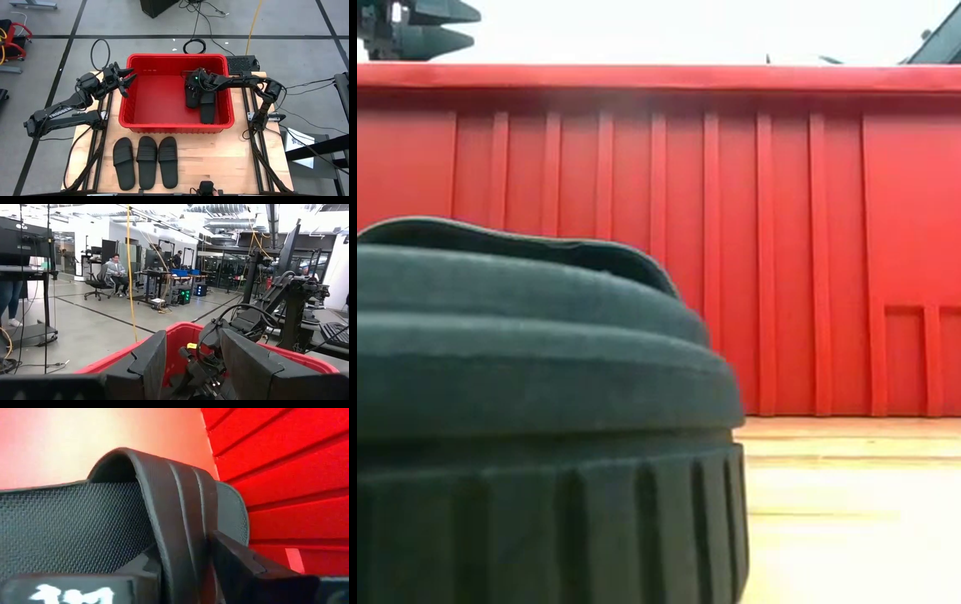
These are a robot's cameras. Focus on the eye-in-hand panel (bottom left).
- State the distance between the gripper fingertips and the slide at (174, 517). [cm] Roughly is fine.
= 3
